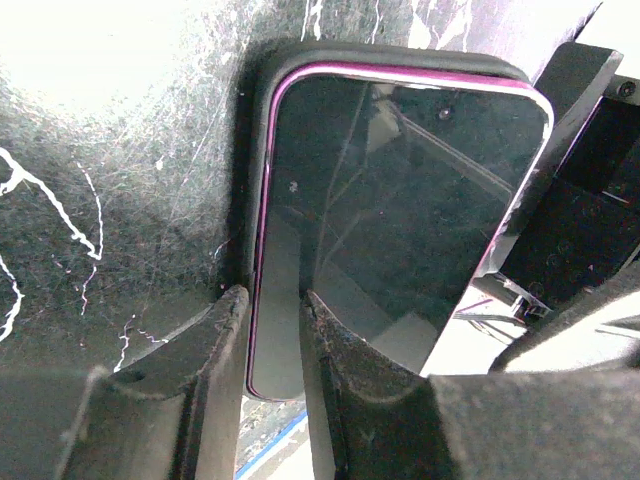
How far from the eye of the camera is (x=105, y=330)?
11.3 cm

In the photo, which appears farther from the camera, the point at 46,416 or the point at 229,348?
the point at 229,348

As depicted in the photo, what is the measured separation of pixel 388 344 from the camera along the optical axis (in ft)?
0.583

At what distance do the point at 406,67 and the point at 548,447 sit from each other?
9.5 cm

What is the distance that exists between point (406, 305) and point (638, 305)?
67 millimetres

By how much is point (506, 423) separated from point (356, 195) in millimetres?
97

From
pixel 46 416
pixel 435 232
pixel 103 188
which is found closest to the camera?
pixel 46 416

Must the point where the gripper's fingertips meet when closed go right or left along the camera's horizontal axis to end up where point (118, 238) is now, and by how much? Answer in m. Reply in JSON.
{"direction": "left", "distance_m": 0.032}

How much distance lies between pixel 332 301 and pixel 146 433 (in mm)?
111

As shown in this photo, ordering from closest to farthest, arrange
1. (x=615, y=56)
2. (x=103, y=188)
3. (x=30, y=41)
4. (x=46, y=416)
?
1. (x=46, y=416)
2. (x=30, y=41)
3. (x=103, y=188)
4. (x=615, y=56)

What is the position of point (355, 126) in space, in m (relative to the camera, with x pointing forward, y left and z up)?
(0.111, -0.009, 0.029)

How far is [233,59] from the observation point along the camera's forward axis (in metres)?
0.102

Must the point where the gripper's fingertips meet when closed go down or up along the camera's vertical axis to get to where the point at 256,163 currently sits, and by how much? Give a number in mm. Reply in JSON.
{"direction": "up", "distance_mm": 40}

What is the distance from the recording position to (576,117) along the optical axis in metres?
0.181

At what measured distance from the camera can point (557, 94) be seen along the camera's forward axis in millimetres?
179

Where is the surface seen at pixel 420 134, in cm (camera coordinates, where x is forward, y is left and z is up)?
(11.7, -2.6, 2.8)

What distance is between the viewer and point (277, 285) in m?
0.143

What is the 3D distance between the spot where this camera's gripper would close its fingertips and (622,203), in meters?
0.141

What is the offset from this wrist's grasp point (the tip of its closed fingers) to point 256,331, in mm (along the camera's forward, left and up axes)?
(9, 7, -14)

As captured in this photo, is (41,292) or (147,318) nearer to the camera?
(41,292)

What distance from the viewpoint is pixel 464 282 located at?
0.528 feet

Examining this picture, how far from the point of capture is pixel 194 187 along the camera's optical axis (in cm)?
11.3

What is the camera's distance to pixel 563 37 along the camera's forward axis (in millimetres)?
330

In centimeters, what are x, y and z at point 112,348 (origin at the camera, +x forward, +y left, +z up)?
(11.9, 6.0, -3.1)

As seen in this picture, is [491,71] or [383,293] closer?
[491,71]

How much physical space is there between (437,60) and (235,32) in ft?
0.166
